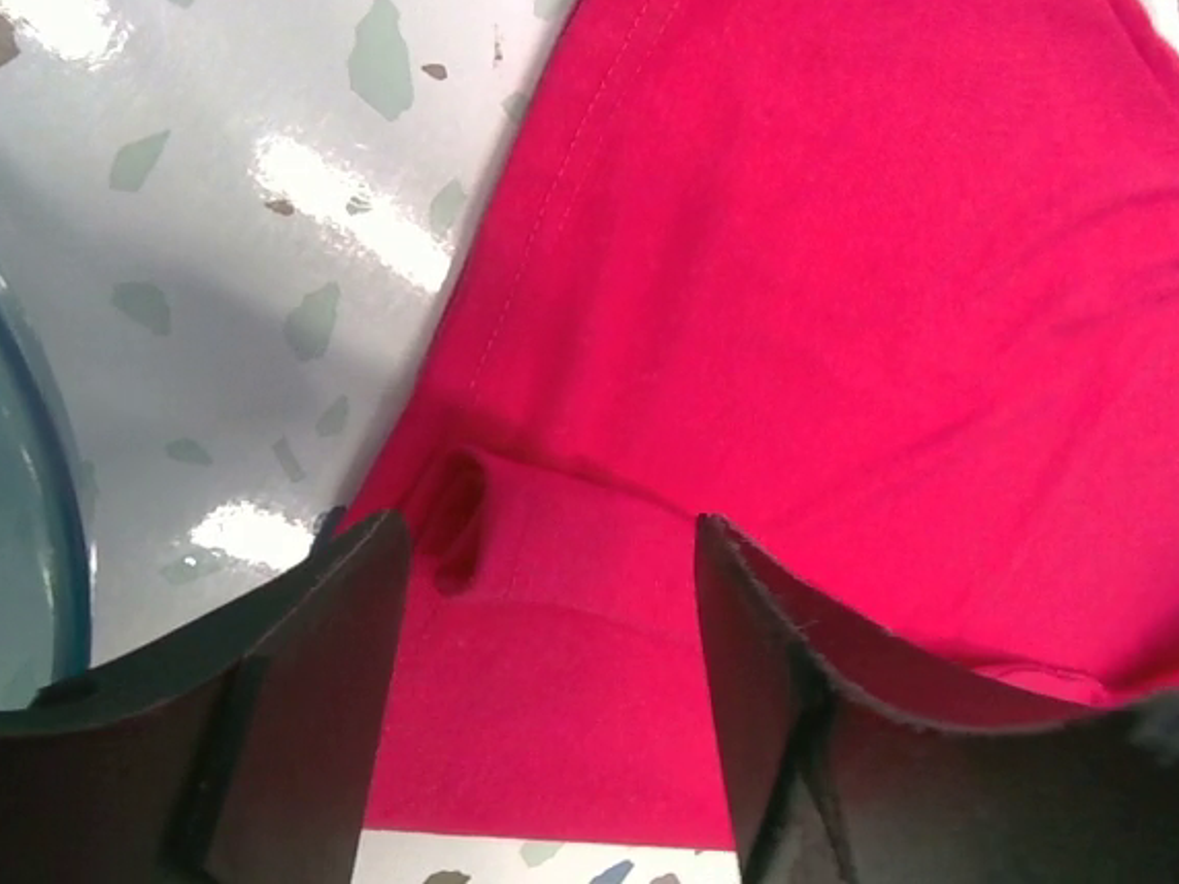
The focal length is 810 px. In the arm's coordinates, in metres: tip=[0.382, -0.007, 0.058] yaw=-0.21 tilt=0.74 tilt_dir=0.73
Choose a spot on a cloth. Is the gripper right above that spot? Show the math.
Cloth: at (852, 264)
Going straight down, the gripper lands at: (465, 460)
Error right in the picture ≈ 0.123 m
Error up in the picture ≈ 0.038 m
Picture right, in the arm's axes = (cos(yaw), sin(yaw)) = (cos(-0.21), sin(-0.21)) = (0.978, -0.208)
Picture up, in the arm's axes = (-sin(yaw), cos(yaw)) = (0.208, 0.978)
Move = error right × picture right + error up × picture up = 0.123 × (0.978, -0.208) + 0.038 × (0.208, 0.978) = (0.128, 0.012) m
Target = tip + move = (0.382, -0.007) + (0.128, 0.012) = (0.510, 0.005) m
Length of the move = √(0.128² + 0.012²) = 0.129 m
Lined up (within 0.02 m)? 0.129 ≥ 0.02, so no
